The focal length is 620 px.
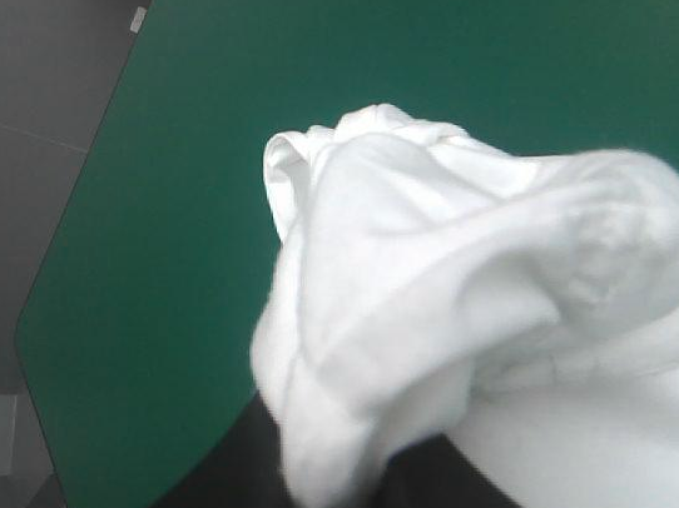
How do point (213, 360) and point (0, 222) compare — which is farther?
point (0, 222)

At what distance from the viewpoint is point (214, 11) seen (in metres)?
0.529

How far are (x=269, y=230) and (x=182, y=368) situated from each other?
5.03 inches

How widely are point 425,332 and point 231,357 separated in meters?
0.342

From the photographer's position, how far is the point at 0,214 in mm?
2276

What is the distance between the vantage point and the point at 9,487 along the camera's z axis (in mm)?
2534

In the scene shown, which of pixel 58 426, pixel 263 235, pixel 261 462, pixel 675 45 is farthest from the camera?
pixel 58 426

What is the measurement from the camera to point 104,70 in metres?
2.196

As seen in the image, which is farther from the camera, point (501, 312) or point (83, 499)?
point (83, 499)

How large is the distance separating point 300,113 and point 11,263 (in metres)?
2.344

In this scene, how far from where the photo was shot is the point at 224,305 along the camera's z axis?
0.434m

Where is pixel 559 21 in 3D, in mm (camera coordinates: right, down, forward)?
(103, -109, 293)

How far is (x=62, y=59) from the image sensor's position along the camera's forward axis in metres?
2.101

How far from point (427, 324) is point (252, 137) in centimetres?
38.1

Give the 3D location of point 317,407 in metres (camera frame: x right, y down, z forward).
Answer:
(-0.003, 0.021, 0.087)

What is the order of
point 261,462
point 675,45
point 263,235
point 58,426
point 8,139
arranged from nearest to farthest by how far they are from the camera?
point 261,462, point 675,45, point 263,235, point 58,426, point 8,139

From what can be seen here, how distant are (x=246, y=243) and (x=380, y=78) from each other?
146 mm

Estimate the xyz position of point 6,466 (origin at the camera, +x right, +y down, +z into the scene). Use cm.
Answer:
(-139.5, 89.0, 261.7)

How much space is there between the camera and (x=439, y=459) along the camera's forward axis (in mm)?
83

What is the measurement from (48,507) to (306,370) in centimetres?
279.3

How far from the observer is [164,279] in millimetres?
501

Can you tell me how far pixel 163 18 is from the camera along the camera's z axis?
0.599m

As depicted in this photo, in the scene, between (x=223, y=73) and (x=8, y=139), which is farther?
(x=8, y=139)
